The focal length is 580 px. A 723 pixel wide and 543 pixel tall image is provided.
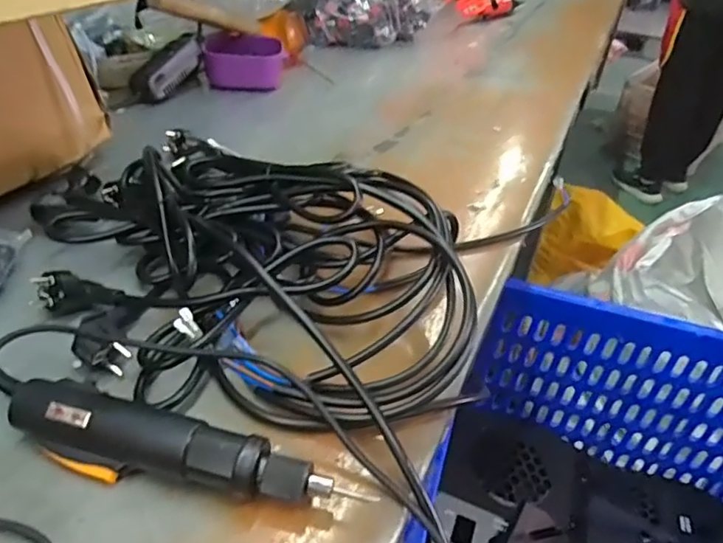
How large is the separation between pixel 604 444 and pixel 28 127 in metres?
0.821

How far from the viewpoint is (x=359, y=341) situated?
0.510 meters

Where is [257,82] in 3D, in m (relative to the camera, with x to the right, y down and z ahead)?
(-0.172, -0.313, 0.962)

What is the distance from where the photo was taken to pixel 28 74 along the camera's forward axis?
0.583 m

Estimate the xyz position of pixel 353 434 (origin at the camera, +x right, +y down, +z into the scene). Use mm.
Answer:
(-6, 119, 422)

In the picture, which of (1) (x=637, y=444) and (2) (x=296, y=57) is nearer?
(1) (x=637, y=444)

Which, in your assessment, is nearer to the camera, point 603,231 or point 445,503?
point 445,503

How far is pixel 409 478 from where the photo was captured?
0.390 meters

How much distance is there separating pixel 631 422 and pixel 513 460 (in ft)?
0.664

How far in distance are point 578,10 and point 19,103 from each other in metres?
1.480

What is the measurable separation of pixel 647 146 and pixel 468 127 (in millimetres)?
2009

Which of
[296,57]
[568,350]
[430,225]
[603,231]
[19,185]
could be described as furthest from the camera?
[603,231]

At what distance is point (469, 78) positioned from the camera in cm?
109.3

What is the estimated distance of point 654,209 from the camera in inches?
94.37

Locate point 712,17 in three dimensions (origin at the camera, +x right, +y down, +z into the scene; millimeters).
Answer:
(1293, -937, 2135)

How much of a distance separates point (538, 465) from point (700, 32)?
2.161 meters

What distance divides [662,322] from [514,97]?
50.0 centimetres

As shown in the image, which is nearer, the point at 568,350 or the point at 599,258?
the point at 568,350

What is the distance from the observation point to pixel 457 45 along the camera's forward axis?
1293 mm

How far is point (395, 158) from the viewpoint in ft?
2.646

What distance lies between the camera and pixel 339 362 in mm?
420

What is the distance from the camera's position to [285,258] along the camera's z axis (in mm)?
482

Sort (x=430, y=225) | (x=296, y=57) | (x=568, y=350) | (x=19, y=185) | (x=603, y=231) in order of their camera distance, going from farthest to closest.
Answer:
(x=603, y=231) > (x=296, y=57) > (x=568, y=350) > (x=19, y=185) > (x=430, y=225)
